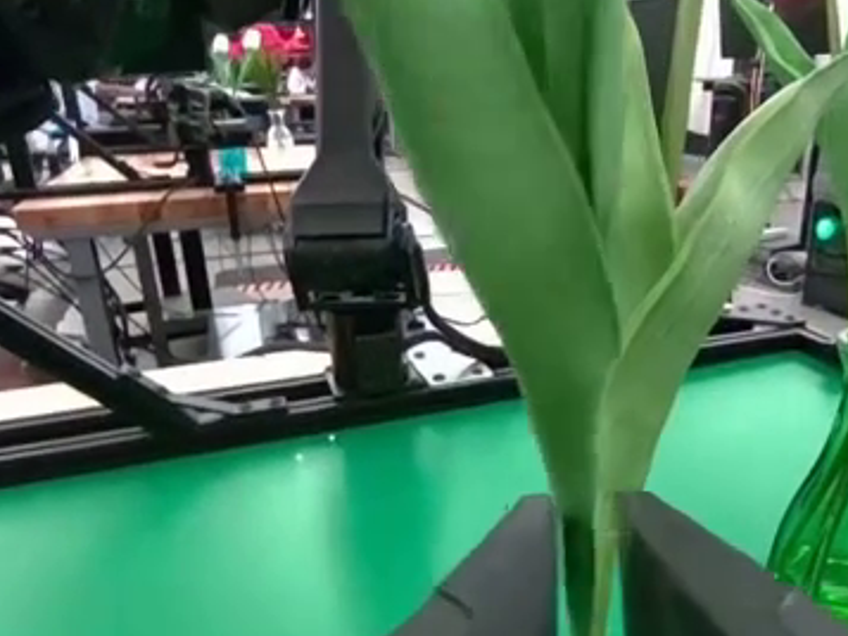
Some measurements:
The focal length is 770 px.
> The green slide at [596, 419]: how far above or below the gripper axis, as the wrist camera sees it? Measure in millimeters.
No green slide visible
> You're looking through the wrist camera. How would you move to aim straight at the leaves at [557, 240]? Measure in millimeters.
left 3; up 38
